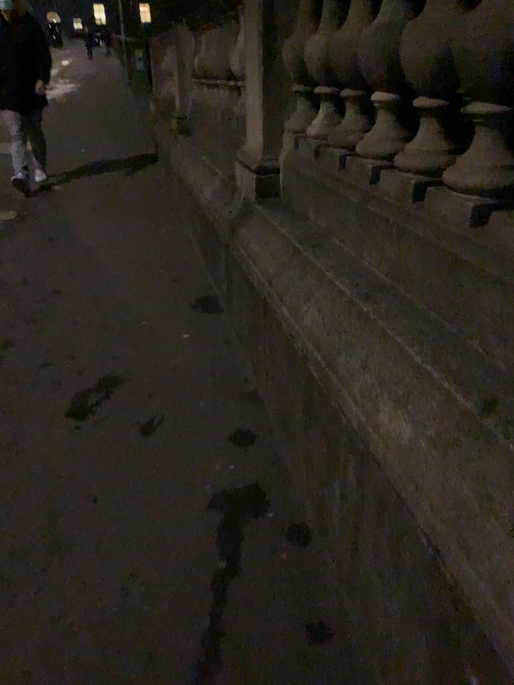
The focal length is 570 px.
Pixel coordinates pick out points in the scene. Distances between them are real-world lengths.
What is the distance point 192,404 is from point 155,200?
2.96 m

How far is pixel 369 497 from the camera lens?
3.84 feet

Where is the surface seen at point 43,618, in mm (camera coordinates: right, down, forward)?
(-545, 724, 1451)

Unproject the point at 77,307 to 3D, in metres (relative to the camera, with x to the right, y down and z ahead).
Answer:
(-0.97, -0.15, 3.09)

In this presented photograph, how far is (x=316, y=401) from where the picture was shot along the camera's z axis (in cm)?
151

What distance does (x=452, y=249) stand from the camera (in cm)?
117

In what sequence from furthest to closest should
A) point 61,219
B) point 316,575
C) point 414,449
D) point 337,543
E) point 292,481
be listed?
1. point 61,219
2. point 292,481
3. point 316,575
4. point 337,543
5. point 414,449

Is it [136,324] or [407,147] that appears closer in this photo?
[407,147]

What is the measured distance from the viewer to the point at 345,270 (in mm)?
1607

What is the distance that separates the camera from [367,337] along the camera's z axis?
1308mm

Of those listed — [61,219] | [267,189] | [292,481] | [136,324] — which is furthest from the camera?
[61,219]

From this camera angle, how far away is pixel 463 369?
1.05 meters

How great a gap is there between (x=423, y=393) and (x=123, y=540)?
105 cm

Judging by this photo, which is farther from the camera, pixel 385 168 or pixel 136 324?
pixel 136 324

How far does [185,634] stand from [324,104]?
175 cm

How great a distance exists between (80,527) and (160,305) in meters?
1.54

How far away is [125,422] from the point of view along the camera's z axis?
216 cm

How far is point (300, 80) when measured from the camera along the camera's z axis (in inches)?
85.9

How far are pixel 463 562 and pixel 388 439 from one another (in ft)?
0.93

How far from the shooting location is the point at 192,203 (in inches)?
156

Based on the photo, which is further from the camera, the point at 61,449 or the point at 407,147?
the point at 61,449

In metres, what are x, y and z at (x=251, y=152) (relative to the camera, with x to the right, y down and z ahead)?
(-0.02, -0.78, 2.42)

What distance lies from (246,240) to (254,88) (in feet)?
2.12
